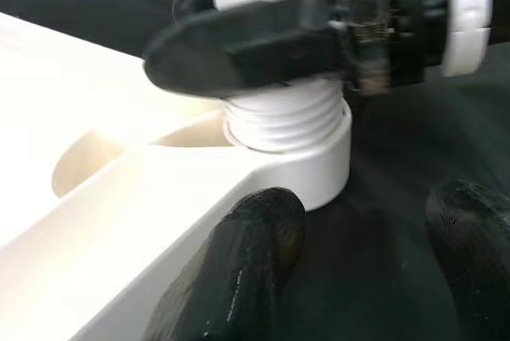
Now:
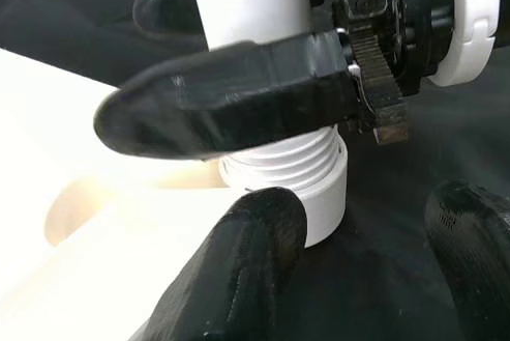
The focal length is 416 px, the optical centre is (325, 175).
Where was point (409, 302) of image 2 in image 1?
[412, 257]
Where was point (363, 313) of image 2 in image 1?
[367, 266]
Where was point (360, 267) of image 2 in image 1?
[365, 224]
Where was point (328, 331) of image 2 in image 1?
[331, 281]
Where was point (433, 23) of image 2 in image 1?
moved
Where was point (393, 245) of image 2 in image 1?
[398, 203]
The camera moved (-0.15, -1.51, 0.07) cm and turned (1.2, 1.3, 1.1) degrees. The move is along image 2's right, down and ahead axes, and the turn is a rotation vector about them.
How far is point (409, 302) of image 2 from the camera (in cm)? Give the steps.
Same point in image 1: (412, 257)
Lens distortion: small
Without the rotation = (412, 257) rotated by (-1.2, -1.3, -1.1) degrees = (404, 264)
Shift in y = 264 - 302 = -38 px
Pixels from centre = 264 - 175 = 89 px
Depth = (focal length * move down - pixels from centre * move ahead) / shift = (416 * (-1.51) - 89 * 0.07) / (-38) = (-628.16 - 6.23) / (-38) = -634.39 / (-38) = 16.7 cm
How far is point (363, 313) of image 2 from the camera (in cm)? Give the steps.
Same point in image 1: (367, 266)
Lens distortion: small
Without the rotation = (367, 266) rotated by (-1.2, -1.3, -1.1) degrees = (359, 274)
Shift in y = 274 - 313 = -39 px
Pixels from centre = 274 - 175 = 99 px
Depth = (focal length * move down - pixels from centre * move ahead) / shift = (416 * (-1.51) - 99 * 0.07) / (-39) = (-628.16 - 6.93) / (-39) = -635.09 / (-39) = 16.3 cm
